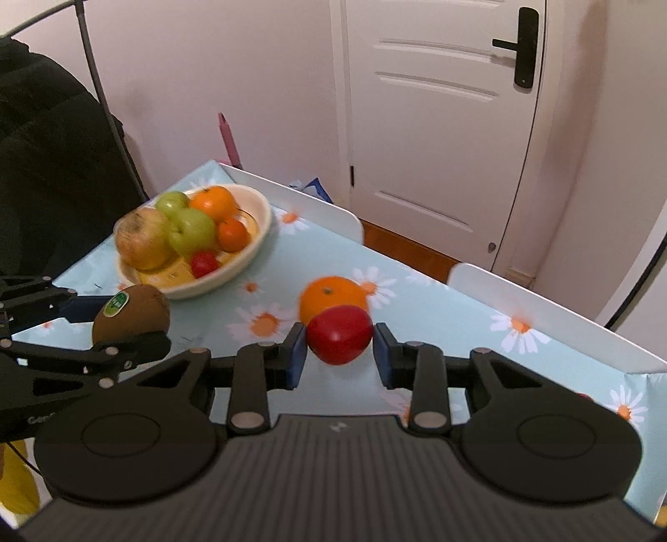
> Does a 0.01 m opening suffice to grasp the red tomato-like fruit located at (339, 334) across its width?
no
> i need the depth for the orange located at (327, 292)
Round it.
Roughly 0.24 m from the viewpoint.
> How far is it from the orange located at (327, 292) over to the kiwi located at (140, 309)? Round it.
0.14 m
